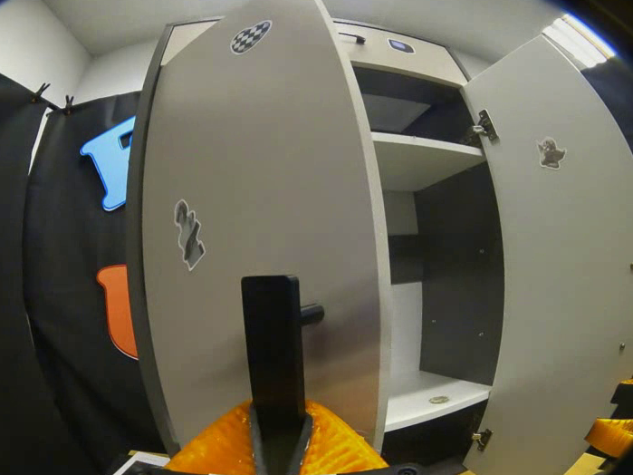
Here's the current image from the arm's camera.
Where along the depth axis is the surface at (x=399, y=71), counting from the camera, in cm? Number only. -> 32.0
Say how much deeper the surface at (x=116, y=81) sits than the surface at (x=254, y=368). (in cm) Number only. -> 58.3
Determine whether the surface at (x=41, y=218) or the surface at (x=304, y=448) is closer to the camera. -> surface at (x=304, y=448)
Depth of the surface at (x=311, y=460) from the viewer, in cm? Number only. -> 7.5
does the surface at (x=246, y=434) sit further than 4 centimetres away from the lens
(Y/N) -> Y
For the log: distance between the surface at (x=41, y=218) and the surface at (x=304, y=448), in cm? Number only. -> 90.5
